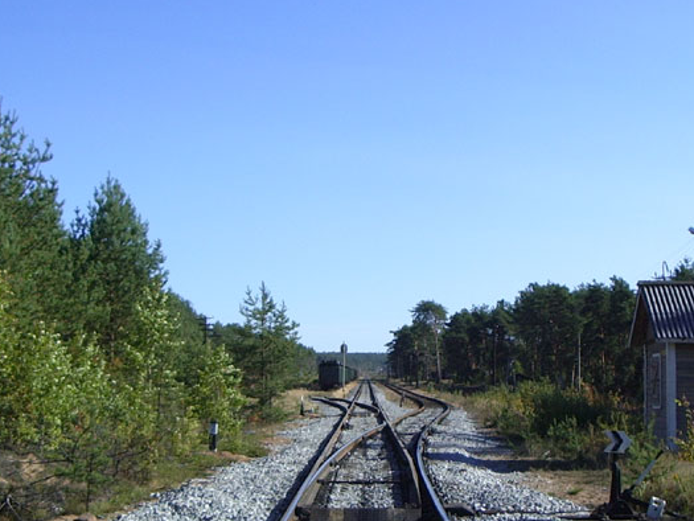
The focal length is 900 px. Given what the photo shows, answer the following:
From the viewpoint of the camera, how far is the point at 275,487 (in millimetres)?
13099

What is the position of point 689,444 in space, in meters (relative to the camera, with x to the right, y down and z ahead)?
(5.31, 2.86, 13.57)

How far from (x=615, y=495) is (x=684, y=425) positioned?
9182 mm

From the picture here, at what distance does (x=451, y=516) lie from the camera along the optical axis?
9919mm

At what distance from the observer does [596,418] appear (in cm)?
2042

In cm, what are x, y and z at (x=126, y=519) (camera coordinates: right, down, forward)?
(-256, 300, 1035)

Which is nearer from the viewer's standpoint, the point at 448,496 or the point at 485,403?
the point at 448,496

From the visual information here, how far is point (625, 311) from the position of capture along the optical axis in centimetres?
4731

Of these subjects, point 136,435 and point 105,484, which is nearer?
point 105,484

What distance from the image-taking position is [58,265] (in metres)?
22.8

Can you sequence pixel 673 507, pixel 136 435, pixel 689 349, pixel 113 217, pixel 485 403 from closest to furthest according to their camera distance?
1. pixel 673 507
2. pixel 136 435
3. pixel 689 349
4. pixel 113 217
5. pixel 485 403

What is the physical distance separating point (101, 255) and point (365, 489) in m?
16.9

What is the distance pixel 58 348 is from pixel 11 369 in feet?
2.20

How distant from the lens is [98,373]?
13398mm

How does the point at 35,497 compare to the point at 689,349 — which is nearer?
the point at 35,497

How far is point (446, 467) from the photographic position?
50.4ft

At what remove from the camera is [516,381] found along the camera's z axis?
2257 inches

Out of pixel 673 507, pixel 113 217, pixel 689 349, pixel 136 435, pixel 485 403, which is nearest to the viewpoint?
pixel 673 507

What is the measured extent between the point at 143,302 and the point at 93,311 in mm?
5961

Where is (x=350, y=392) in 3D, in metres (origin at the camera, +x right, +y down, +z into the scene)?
(0.34, 10.98, 74.32)

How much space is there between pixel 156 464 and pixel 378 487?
167 inches

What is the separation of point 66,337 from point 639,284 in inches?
517

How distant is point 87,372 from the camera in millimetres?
13256
